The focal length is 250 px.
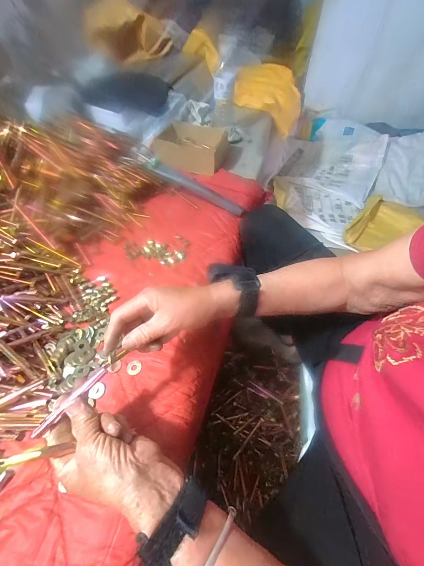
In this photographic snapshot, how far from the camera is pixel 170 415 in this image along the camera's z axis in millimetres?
341

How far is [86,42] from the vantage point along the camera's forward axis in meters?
1.141

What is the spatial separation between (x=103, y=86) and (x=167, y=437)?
92.3cm

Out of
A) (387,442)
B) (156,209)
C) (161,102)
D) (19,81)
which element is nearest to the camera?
(387,442)

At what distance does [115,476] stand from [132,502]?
0.97 inches

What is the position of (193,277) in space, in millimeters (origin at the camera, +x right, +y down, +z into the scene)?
(-34, -11, 476)

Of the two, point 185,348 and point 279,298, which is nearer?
point 279,298

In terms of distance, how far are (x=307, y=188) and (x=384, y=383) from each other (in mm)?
1322

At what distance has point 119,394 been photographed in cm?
35.3

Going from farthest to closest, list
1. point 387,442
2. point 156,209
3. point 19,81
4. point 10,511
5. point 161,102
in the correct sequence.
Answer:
point 19,81, point 161,102, point 156,209, point 10,511, point 387,442

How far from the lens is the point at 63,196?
0.556 meters

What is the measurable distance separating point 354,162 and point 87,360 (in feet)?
5.261

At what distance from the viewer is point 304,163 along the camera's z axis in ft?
4.808

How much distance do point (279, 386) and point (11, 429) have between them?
25.15 inches

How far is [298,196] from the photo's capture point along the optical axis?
4.198ft

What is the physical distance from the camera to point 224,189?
656 mm

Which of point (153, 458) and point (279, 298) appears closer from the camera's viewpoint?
point (153, 458)

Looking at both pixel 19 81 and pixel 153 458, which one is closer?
pixel 153 458

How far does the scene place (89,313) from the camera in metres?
0.431

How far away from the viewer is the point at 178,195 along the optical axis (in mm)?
647

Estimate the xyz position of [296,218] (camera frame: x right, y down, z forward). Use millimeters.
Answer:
(399, -306, 1205)

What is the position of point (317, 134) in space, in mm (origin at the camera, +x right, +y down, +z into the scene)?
(630, -883, 1516)

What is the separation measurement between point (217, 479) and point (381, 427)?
1.600 feet
